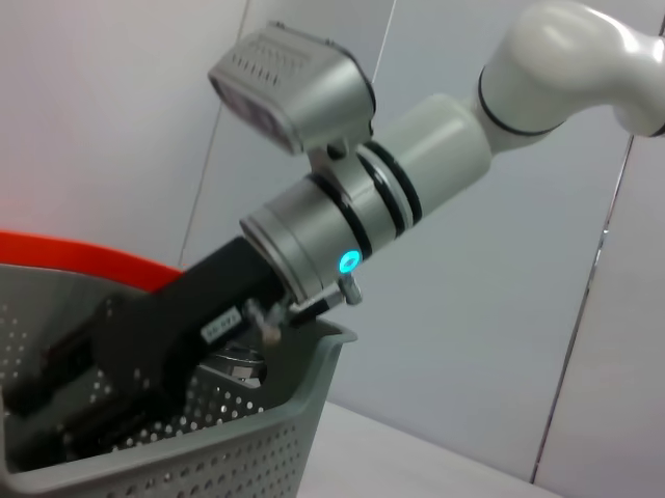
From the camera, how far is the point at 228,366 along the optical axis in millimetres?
612

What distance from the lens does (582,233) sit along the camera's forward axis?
89.9 centimetres

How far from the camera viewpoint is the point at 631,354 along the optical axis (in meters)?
0.859

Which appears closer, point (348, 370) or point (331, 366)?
point (331, 366)

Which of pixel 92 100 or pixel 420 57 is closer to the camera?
pixel 92 100

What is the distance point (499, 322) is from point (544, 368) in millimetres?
89

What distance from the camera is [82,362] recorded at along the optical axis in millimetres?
333

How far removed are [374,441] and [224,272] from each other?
60.4cm

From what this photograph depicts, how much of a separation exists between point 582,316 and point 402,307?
0.841ft

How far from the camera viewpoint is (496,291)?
937 millimetres

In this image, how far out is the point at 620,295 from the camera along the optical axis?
87.2 centimetres

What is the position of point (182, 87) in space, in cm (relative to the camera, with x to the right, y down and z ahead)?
(-13.8, -16.0, 61.2)

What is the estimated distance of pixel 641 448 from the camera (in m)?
0.839

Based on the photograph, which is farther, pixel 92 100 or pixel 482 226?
pixel 482 226

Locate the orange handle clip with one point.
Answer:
(84,258)

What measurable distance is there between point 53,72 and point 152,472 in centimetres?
35.2

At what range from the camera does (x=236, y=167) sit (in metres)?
0.732

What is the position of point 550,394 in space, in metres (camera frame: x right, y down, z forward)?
(0.313, 0.198, 0.893)
